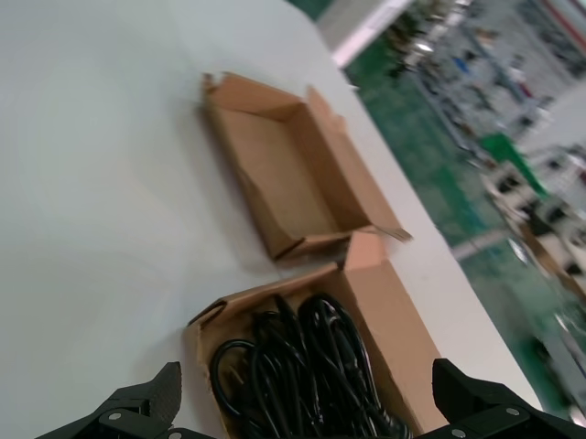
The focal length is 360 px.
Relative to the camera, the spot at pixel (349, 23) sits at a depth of 211 centimeters.
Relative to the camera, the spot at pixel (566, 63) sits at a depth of 390 centimeters.
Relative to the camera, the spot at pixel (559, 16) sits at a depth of 394 centimeters.
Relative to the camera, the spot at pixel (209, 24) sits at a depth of 61 centimeters.
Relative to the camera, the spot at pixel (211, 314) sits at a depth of 28 centimeters.
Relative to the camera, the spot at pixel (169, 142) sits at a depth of 40 centimeters.
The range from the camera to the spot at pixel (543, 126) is 406 centimeters.
